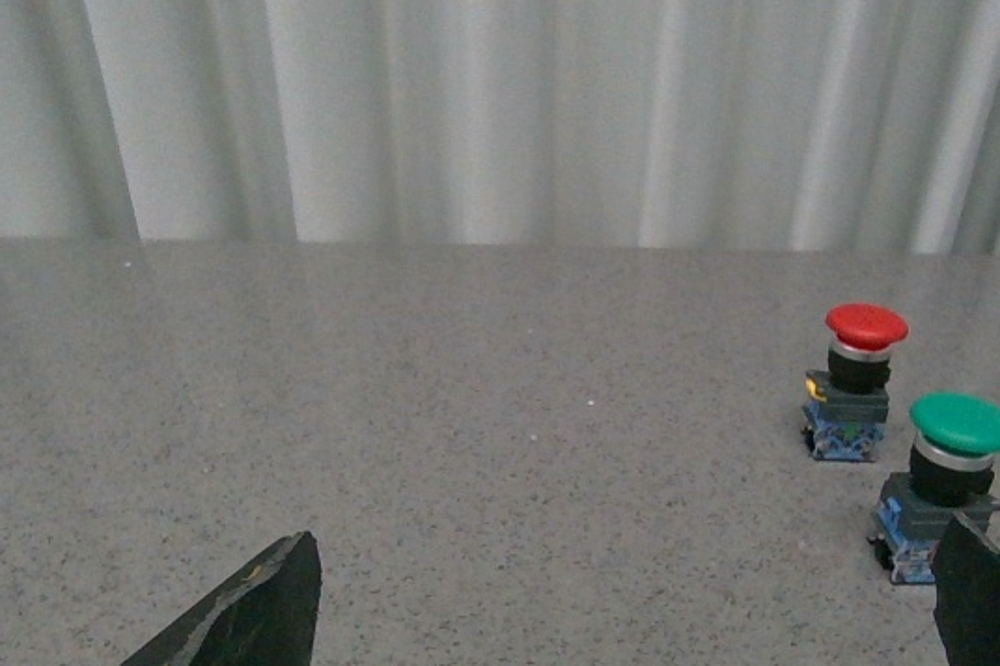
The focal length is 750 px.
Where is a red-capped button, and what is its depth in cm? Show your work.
Position in the image: (872, 327)
Edges: (831, 327), (907, 327)
Size in the image = 907 - 831 = 76 px
True size ≈ 3.6 cm
Distance from the camera = focal length · true size / size in the image = 750 · 3.6 / 76 = 35.5 cm
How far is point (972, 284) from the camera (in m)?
0.63
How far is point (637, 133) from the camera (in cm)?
65.3
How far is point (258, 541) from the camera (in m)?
0.33
